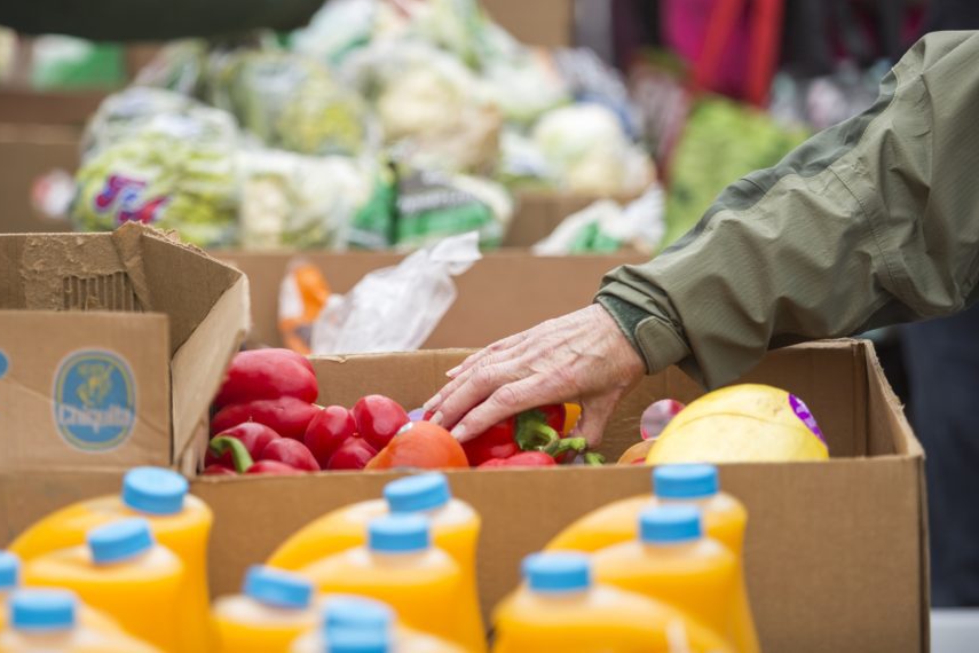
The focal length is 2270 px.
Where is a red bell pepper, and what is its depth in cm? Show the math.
Pixel: (526, 438)
Endpoints: (462, 447), (583, 439)
Size in pixels = √((583 − 462)² + (447 − 439)²) = 121 px
Physical size ≈ 9.7 cm
Distance from the camera = focal length × physical size ÷ size in pixels = 2270 × 9.7 ÷ 121 = 182.0 cm
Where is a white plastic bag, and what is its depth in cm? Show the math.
Pixel: (396, 301)
Endpoints: (313, 353), (478, 250)
Size in pixels = √((478 − 313)² + (353 − 250)²) = 195 px
Physical size ≈ 18.9 cm
Distance from the camera = focal length × physical size ÷ size in pixels = 2270 × 18.9 ÷ 195 = 220.0 cm
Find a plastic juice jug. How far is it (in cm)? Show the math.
Pixel: (399, 500)
Endpoints: (295, 533), (476, 540)
Size in pixels = √((476 − 295)² + (540 − 533)²) = 181 px
Physical size ≈ 12.1 cm
Distance from the camera = focal length × physical size ÷ size in pixels = 2270 × 12.1 ÷ 181 = 151.8 cm
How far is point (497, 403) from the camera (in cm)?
180.5
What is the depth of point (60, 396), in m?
1.630
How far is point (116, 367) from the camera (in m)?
1.624
